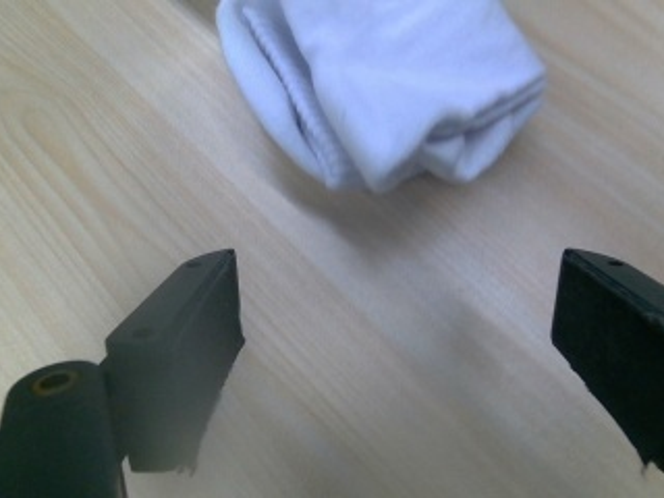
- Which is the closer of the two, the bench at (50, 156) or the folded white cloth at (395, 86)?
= folded white cloth
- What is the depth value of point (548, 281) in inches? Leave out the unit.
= 5.6
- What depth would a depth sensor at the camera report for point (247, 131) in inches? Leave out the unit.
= 6.5
